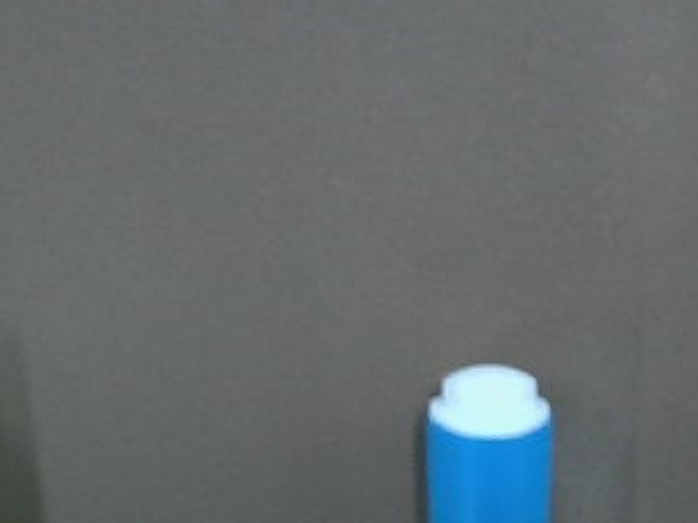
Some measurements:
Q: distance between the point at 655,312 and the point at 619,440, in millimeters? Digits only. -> 18
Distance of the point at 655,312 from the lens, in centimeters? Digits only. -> 14
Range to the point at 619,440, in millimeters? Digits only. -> 139
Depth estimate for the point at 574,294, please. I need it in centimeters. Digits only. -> 14
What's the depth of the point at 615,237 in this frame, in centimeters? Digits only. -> 13
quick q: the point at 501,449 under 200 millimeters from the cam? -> yep
